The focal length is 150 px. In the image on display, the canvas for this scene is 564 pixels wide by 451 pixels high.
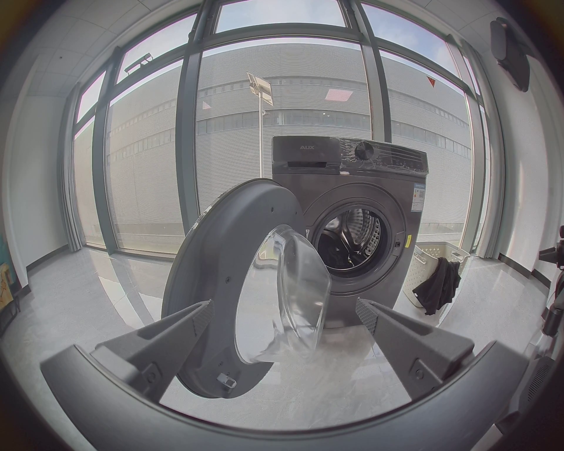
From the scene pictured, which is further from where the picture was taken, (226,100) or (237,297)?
(226,100)

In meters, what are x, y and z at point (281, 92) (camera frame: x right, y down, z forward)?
(0.001, -1.019, 0.934)

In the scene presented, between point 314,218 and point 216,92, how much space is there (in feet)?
4.335

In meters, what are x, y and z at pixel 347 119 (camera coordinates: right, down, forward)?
(0.499, -0.800, 0.956)

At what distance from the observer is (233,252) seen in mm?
168

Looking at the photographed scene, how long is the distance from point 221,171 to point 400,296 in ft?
5.277

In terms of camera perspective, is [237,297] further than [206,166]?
No

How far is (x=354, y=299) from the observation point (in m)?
0.597

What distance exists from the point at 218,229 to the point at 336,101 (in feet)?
4.301

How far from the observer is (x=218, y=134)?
1049mm

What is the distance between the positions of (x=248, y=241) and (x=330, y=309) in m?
0.618

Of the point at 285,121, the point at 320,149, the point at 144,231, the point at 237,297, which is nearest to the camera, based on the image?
the point at 237,297

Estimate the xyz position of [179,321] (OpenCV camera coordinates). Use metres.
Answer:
(-0.054, 0.051, 0.062)

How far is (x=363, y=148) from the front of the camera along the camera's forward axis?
16.53 inches

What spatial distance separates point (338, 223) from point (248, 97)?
1.151 meters

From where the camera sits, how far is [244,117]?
1.004m

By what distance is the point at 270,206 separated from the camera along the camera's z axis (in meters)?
0.241

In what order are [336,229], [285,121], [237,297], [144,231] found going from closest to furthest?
[237,297] → [336,229] → [285,121] → [144,231]

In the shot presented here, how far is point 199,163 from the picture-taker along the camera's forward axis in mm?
1120

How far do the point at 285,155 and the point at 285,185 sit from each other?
95mm

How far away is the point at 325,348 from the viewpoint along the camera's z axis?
1.842ft

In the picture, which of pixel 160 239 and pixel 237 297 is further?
pixel 160 239

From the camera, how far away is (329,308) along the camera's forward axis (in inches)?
24.32
